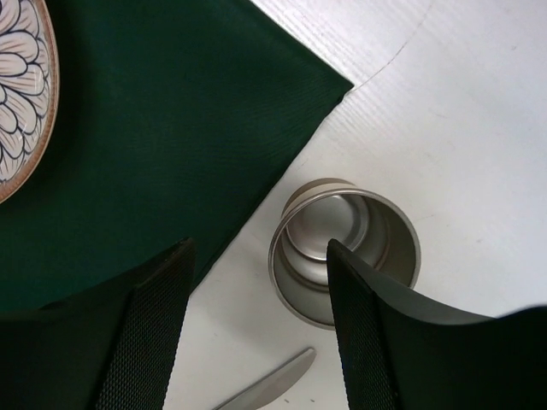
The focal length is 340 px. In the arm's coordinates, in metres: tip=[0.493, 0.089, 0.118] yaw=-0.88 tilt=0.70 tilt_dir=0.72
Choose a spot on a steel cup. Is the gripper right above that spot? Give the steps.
Steel cup: pixel (342, 213)
Where the gripper would land: (269, 206)
Error right in the image ~ 0.054 m
Error up in the image ~ -0.003 m
Image right, in the arm's axes = (cos(yaw), sin(yaw)) = (cos(-0.88), sin(-0.88)) = (0.637, -0.771)
Image up, in the arm's axes = (-sin(yaw), cos(yaw)) = (0.771, 0.637)
Move = error right * image right + error up * image up = 0.054 * (0.637, -0.771) + (-0.003) * (0.771, 0.637) = (0.032, -0.044) m
Goal = tip + move = (0.493, 0.089) + (0.032, -0.044) = (0.525, 0.045) m
Length of the move = sqrt(0.032**2 + (-0.044)**2) = 0.054 m
Lined up (within 0.02 m)? 0.054 >= 0.02, so no
